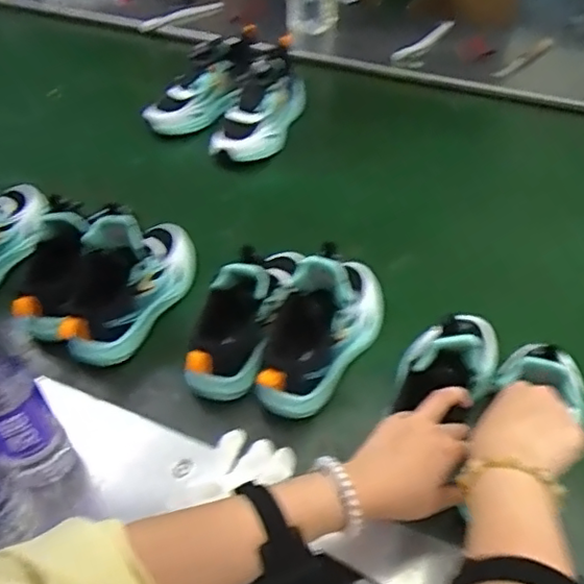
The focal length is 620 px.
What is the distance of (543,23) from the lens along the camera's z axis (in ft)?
4.383

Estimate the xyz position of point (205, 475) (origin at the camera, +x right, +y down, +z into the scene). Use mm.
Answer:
(-82, 175, 584)

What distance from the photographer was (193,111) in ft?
3.245

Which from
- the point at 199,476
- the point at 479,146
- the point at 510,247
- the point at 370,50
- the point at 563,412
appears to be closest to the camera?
the point at 563,412

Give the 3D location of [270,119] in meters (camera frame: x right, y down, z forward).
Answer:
(-0.033, -0.260, 0.945)

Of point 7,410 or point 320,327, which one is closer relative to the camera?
point 7,410

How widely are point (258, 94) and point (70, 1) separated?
647 mm

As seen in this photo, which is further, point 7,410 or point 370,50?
point 370,50

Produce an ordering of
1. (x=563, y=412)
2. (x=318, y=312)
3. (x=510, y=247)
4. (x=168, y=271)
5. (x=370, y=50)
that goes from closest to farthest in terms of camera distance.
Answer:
(x=563, y=412) < (x=318, y=312) < (x=168, y=271) < (x=510, y=247) < (x=370, y=50)

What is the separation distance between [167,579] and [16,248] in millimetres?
550

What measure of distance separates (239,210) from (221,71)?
21.7 centimetres

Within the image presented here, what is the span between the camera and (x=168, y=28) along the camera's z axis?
1.205m

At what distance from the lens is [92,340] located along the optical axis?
0.668m

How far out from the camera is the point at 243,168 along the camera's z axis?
923mm

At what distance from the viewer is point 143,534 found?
421 mm

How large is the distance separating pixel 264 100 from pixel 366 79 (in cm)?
22.6

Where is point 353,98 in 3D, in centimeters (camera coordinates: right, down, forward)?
(10.0, -31.9, 103.9)

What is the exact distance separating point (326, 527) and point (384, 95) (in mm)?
782

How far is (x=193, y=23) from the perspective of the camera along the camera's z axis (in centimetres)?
122.7

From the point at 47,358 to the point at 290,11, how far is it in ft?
2.800

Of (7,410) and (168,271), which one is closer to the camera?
(7,410)

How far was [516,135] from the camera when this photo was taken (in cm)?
99.7

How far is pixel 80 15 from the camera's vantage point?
1.244 metres
